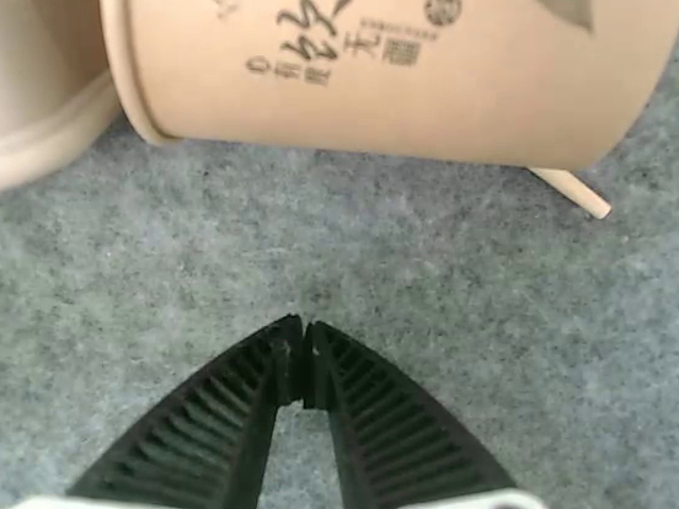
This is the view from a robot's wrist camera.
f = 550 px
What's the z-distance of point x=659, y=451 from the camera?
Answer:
133 millimetres.
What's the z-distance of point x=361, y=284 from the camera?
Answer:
138 millimetres.
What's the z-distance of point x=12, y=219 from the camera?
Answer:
141 millimetres.
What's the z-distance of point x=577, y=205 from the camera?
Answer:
140 millimetres.
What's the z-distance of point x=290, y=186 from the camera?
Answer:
141 millimetres.
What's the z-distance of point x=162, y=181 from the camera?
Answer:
142 millimetres.
